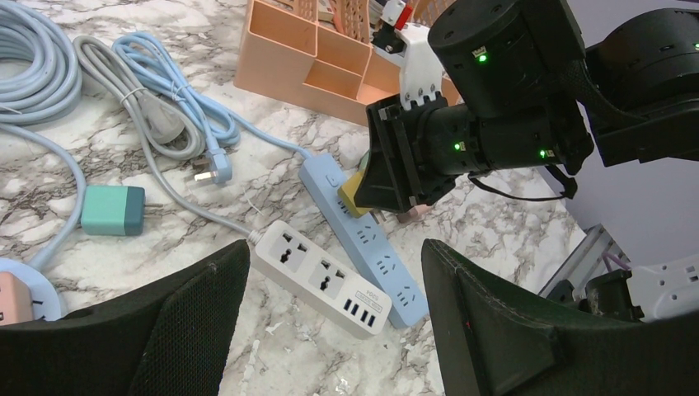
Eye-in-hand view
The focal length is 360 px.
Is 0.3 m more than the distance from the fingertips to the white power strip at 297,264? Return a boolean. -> true
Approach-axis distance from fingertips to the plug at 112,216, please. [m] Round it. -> 0.11
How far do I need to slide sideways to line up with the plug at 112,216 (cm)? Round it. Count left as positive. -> 20
